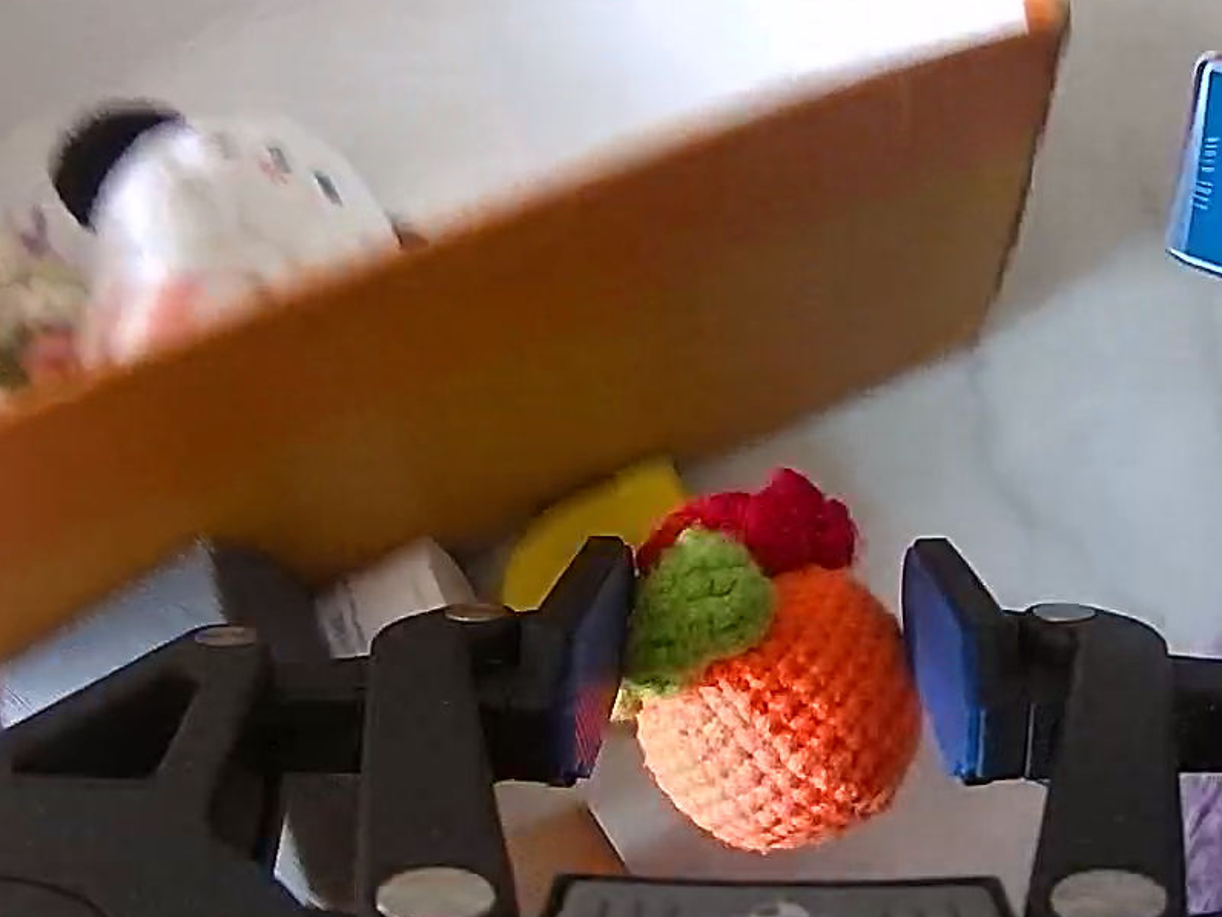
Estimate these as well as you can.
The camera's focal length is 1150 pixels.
i wonder if the crocheted orange fruit at pixel <776, 702> is wider than 0.056m
[A] No
[B] Yes
-> A
What is the depth value of the crocheted orange fruit at pixel <776, 702>?
[A] 0.386m
[B] 0.223m
[C] 0.670m
[D] 0.128m
-> D
